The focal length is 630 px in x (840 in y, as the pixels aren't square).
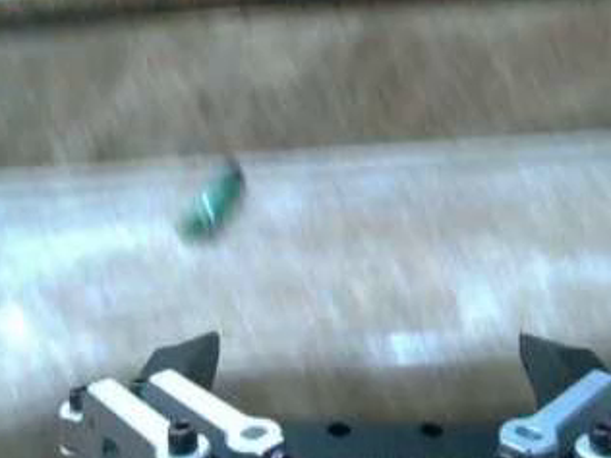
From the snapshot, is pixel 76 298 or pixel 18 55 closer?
pixel 76 298

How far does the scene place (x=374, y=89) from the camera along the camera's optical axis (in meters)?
0.725

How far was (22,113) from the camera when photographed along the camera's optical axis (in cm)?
76.4

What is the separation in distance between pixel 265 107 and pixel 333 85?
0.082m

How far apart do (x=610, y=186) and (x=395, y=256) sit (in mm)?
238

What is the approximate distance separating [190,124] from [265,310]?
1.222ft

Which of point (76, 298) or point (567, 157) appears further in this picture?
point (567, 157)

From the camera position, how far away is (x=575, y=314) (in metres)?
0.383

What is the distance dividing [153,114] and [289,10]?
0.613 ft

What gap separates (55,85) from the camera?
2.475ft

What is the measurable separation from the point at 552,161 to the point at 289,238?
0.981 feet

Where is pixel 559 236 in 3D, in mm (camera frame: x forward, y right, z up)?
(479, 197, -4)

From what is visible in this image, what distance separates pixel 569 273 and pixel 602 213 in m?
0.114

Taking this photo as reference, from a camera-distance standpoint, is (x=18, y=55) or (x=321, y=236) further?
(x=18, y=55)

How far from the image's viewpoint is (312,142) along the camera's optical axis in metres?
0.744

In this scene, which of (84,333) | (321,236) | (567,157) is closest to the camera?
(84,333)

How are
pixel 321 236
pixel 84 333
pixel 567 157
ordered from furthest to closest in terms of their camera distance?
1. pixel 567 157
2. pixel 321 236
3. pixel 84 333

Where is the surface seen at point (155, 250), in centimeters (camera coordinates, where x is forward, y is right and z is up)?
(52.7, -12.3, -1.2)

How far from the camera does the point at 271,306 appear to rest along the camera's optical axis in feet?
1.388

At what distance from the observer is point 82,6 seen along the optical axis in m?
0.728

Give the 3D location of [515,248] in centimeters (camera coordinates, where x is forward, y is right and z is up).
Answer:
(46.7, 15.8, -1.1)

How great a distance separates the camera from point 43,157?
774mm

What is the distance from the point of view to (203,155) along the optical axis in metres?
0.758
